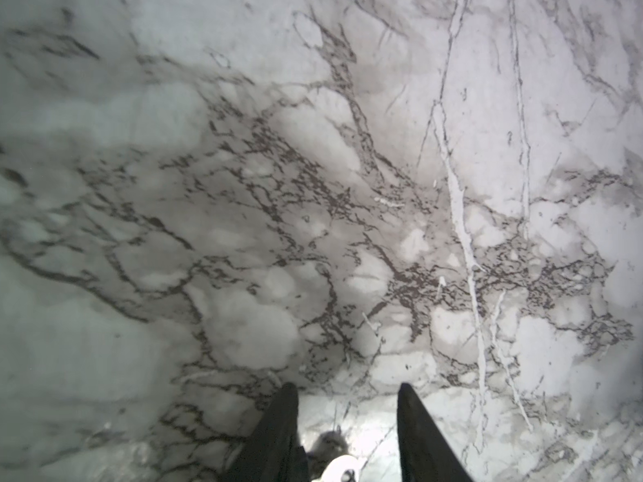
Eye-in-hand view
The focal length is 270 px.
how far forward along the approach axis is the marble at x=345, y=193 relative to the finger tips
Answer in a sentence.
Answer: In the gripper's forward direction, the gap from the tips to the marble at x=345, y=193 measures 4 centimeters.
With a tolerance of 3.1 centimeters, is the gripper pointed at the marble at x=345, y=193?
Answer: No
